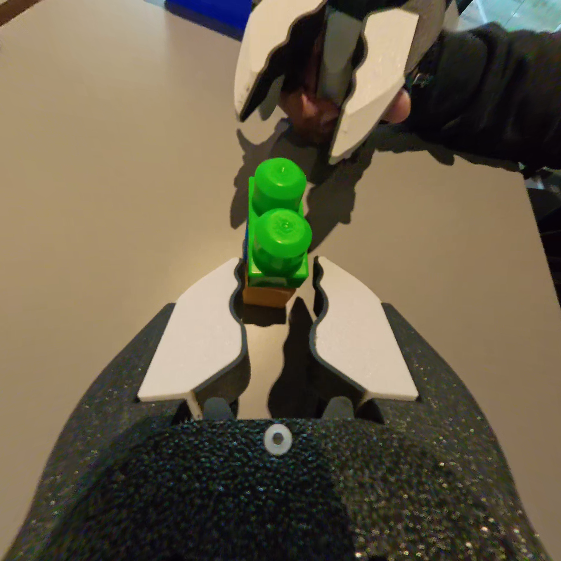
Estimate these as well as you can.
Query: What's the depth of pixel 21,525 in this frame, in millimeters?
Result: About 108 millimeters
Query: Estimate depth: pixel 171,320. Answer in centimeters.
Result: About 8.5 centimeters
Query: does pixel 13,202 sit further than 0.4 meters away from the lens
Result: No
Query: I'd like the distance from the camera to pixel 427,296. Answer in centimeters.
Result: About 20.4 centimeters
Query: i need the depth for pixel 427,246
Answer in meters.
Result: About 0.225 meters
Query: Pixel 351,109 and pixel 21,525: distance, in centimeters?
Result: About 24.9 centimeters
